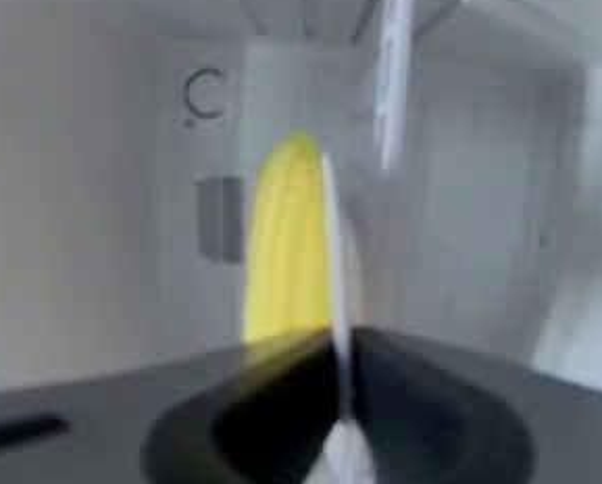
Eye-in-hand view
Q1. Measure how far point <511, 307> and point <440, 80> are from each other.
a. 0.429 metres
b. 0.256 metres
A1. b

Q2. How much farther than point <234, 30> is point <336, 149> from the camera?
a. 0.032 metres
b. 0.059 metres
A2. b

Q3. I'd like to know which is nearer the camera: point <440, 80> or point <511, 307>.
a. point <511, 307>
b. point <440, 80>
A3. b

Q4. Camera-to-point <282, 243> range?
a. 0.081 metres
b. 0.132 metres
c. 0.050 metres
A4. b

